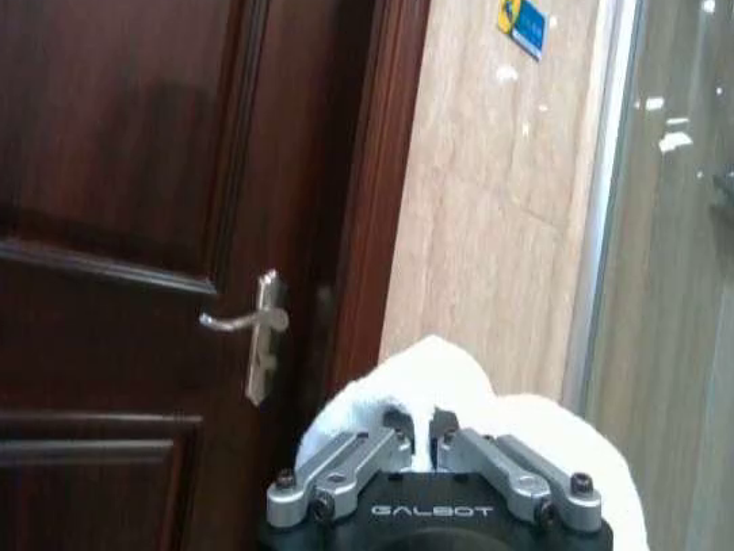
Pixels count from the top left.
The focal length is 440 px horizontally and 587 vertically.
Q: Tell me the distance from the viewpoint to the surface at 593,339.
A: Roughly 91.2 centimeters.
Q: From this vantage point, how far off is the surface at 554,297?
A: The surface at 554,297 sits about 86.5 centimeters away.
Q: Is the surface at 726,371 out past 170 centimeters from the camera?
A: no
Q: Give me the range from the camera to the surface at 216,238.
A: Looks like 63.9 centimeters.
